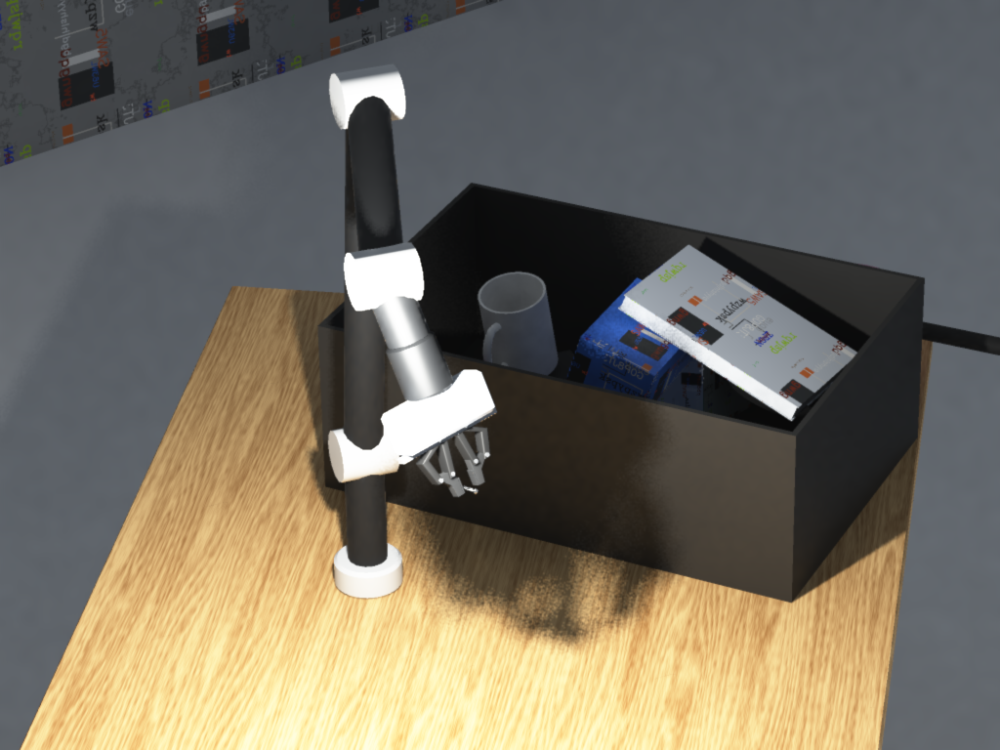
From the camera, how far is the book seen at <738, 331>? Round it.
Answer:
about 4.4 meters
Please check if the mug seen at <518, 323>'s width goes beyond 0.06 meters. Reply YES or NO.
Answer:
YES
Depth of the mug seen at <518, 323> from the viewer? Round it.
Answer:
about 4.5 meters
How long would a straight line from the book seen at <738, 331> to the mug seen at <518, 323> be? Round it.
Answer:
about 0.3 meters
